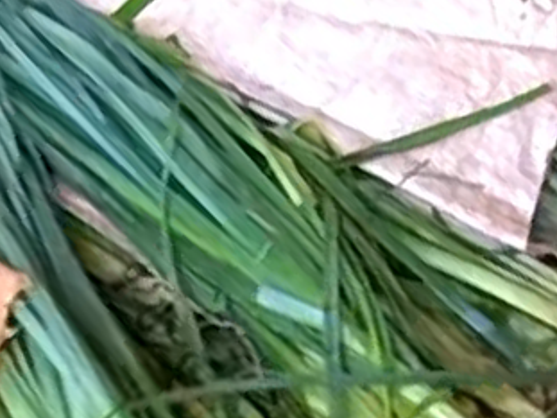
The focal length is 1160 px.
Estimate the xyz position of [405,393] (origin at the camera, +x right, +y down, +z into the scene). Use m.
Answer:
(0.071, 0.104, 0.651)

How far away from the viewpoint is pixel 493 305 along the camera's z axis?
0.765 metres

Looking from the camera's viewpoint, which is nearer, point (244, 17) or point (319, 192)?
point (319, 192)

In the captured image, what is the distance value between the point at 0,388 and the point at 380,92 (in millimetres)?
353

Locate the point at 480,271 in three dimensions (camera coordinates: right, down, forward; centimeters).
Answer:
(13.5, 4.2, 76.8)

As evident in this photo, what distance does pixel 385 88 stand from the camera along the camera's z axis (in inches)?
32.54

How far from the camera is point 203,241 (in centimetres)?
71.3

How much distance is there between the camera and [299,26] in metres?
0.857

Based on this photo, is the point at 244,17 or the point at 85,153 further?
the point at 244,17

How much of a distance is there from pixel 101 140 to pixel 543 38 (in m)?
0.338

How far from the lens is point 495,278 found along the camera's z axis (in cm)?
76.8

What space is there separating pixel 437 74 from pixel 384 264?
173 mm

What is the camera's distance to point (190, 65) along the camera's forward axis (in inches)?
32.67

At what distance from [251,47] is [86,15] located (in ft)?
0.393

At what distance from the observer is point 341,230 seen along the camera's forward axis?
72.9cm

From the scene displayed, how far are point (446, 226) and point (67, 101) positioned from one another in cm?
27.1

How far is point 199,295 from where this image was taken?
69.8cm

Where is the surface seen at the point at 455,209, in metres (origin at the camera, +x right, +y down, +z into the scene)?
(0.118, 0.000, 0.772)

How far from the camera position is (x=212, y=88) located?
0.804 meters

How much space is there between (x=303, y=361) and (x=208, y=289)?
73 millimetres
